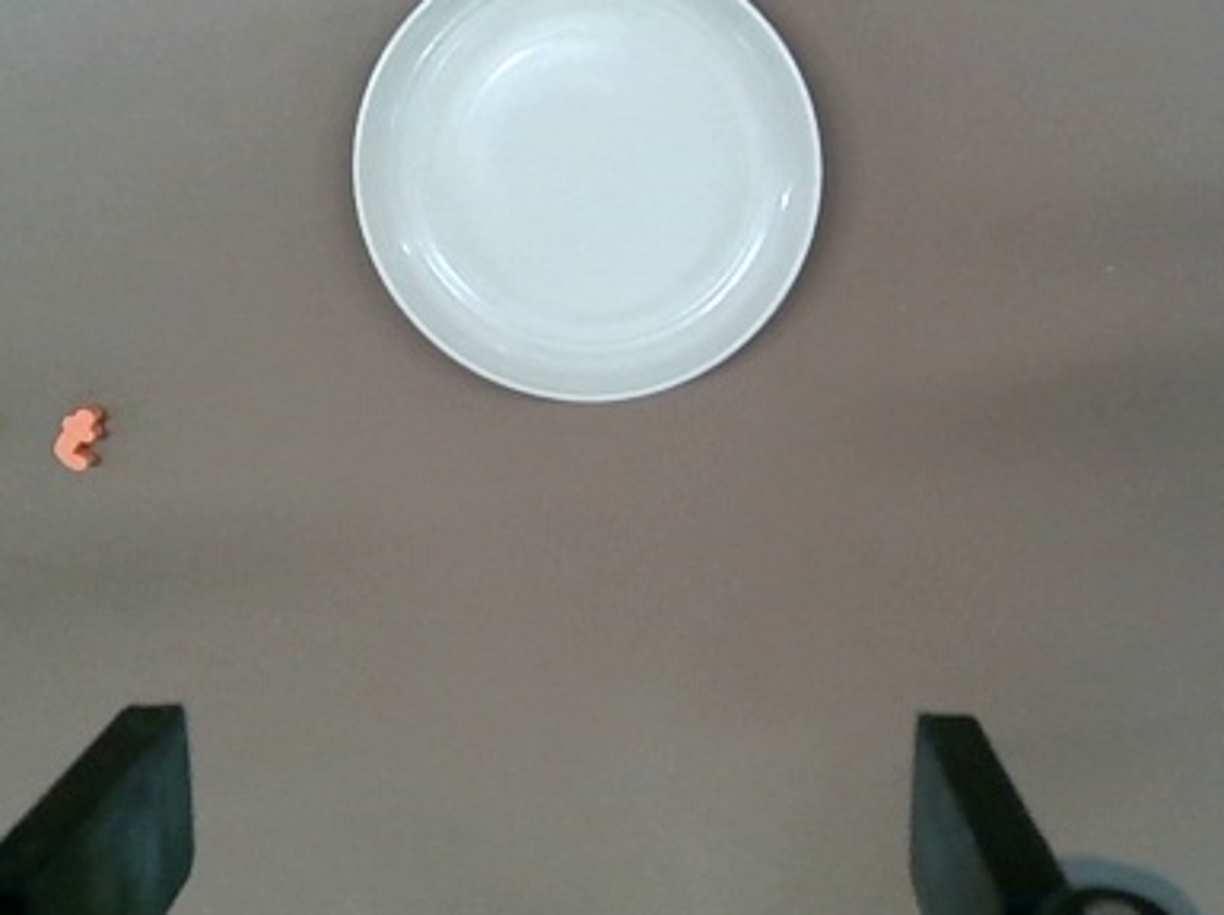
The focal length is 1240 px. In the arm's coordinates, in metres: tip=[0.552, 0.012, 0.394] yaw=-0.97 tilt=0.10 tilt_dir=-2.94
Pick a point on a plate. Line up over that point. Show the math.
Plate: pixel (589, 131)
Going straight down, the gripper lands at: (644, 247)
Offset right in the image ≈ -0.023 m
Offset up in the image ≈ 0.051 m
Image right, in the arm's axes = (cos(yaw), sin(yaw)) = (cos(-0.97), sin(-0.97)) = (0.565, -0.825)
Image up, in the arm's axes = (-sin(yaw), cos(yaw)) = (0.825, 0.565)
Move = offset right × image right + offset up × image up = -0.023 × (0.565, -0.825) + 0.051 × (0.825, 0.565) = (0.029, 0.048) m
New position = tip + move = (0.552, 0.012) + (0.029, 0.048) = (0.581, 0.060) m
Length of the move = √(0.029² + 0.048²) = 0.056 m
Lined up before moving (within 0.02 m)? 0.056 ≥ 0.02, so no
